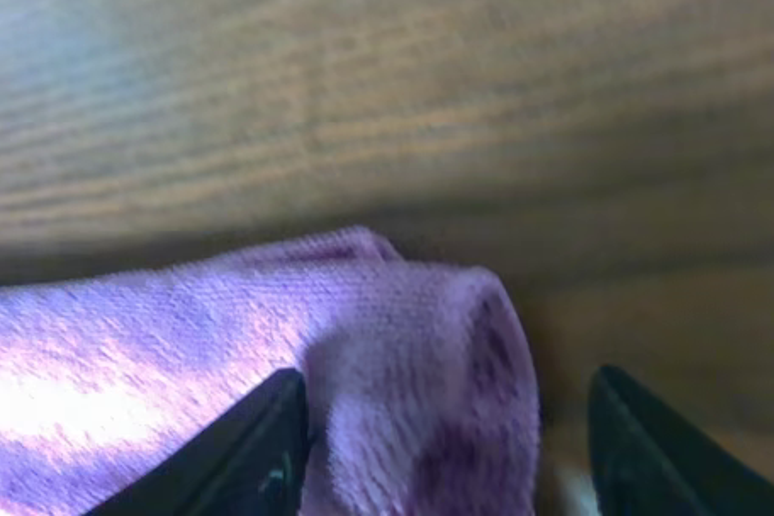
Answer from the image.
Input: My fingers vs the cloth at (68,377): how far apart, left to right? Use centimetres. Digits only. Use signs: + is right.
Output: -8.9
